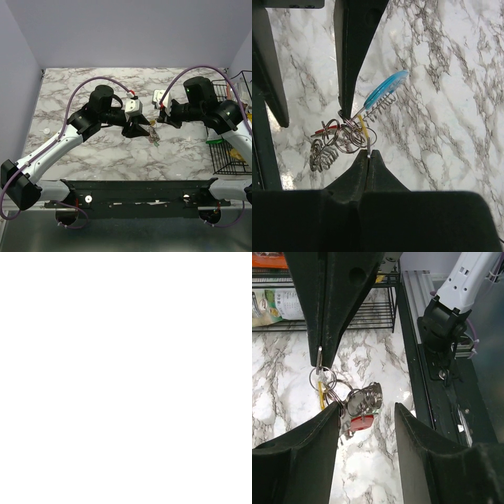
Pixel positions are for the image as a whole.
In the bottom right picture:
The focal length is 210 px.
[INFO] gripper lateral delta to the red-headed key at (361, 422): left by 0.007 m
